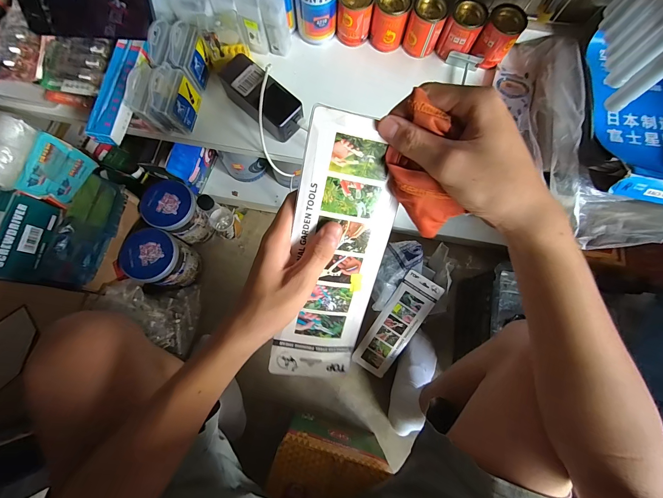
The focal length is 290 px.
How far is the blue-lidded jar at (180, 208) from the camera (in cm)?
71.3
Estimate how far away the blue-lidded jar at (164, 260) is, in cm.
68.1
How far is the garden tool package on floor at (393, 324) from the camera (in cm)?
69.0
